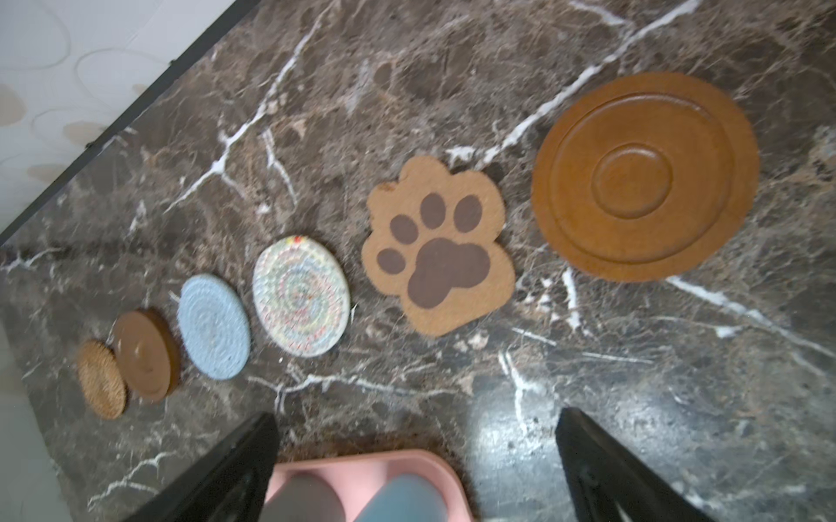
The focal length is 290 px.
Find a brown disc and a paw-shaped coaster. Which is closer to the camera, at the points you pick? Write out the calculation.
Brown disc: at (645, 180), depth ≈ 16.8 cm
Paw-shaped coaster: at (433, 259), depth ≈ 21.9 cm
Compare the depths: 16.8 < 21.9
Closer: brown disc
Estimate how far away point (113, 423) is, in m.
0.42
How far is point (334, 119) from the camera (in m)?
0.24
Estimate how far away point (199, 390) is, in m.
0.35
